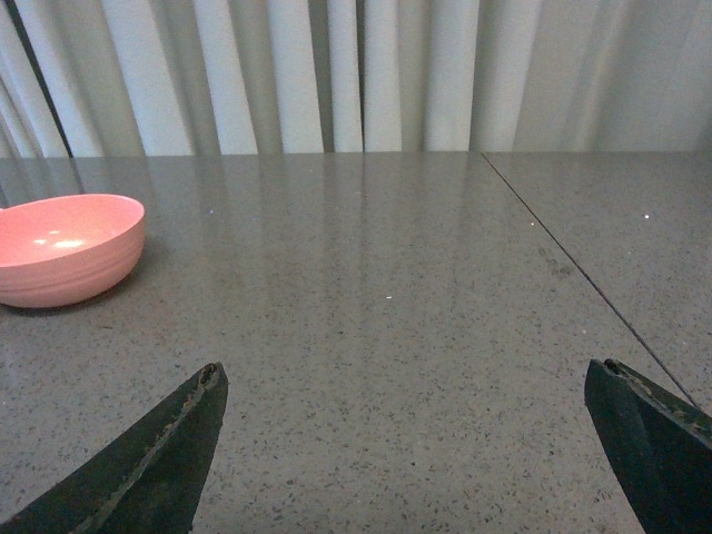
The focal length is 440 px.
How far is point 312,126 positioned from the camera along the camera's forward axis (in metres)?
0.707

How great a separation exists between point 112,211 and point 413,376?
0.305m

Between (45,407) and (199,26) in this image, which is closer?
(45,407)

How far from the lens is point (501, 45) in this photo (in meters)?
0.650

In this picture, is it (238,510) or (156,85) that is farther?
(156,85)

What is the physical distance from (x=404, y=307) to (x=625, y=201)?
354mm

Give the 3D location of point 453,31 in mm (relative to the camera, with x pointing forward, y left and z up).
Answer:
(637, -140, 349)

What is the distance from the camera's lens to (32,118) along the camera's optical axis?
68.6 centimetres

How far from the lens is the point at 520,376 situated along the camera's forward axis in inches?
10.74

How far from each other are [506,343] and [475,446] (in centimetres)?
9.2

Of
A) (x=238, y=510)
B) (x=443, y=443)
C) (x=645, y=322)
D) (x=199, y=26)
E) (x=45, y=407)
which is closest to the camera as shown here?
(x=238, y=510)

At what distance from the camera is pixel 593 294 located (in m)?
0.351

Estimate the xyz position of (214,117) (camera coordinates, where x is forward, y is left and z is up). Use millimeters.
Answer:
(716, 231, 252)

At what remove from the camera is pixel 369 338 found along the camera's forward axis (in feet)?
1.003

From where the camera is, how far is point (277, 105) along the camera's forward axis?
2.324ft

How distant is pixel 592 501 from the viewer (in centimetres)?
20.3

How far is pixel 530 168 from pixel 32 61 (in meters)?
0.758
